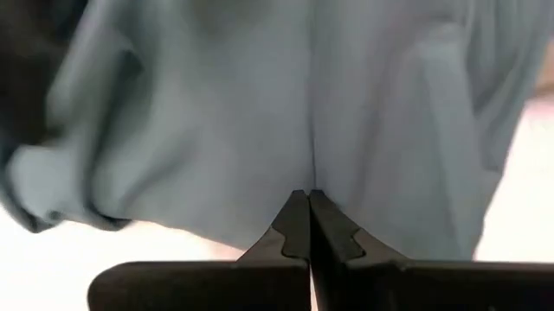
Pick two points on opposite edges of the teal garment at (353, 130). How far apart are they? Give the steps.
Real span ≈ 21.2 cm
Edges: (61, 130), (513, 130)
Span in pixels = 513 - 61 = 452 px
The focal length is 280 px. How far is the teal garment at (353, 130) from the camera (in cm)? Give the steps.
Distance from the camera = focal length · real span / span in pixels = 280 · 21.2 / 452 = 13.1 cm
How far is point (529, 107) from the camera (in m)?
0.151
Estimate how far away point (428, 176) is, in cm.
12.2
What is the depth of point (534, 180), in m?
0.141
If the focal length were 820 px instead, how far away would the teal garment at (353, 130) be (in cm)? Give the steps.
Distance from the camera = focal length · real span / span in pixels = 820 · 21.2 / 452 = 38.5 cm
